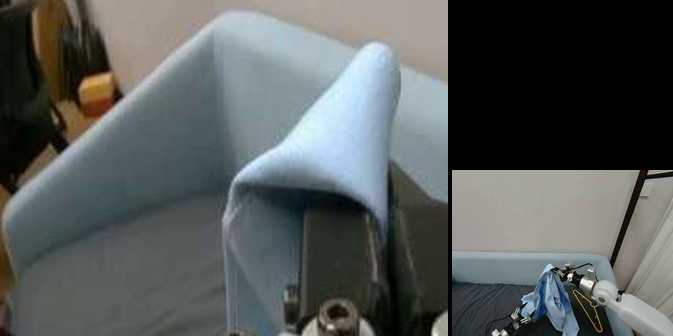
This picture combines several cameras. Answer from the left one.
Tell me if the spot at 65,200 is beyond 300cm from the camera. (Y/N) N
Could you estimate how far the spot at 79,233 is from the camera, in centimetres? 141.0cm.
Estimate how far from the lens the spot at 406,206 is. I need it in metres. Maybe 0.121m.
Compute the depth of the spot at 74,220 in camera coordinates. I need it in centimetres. It's 140.5cm away.
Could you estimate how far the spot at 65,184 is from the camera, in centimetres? 139.6cm.
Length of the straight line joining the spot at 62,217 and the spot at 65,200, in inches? That's roughly 1.3in.
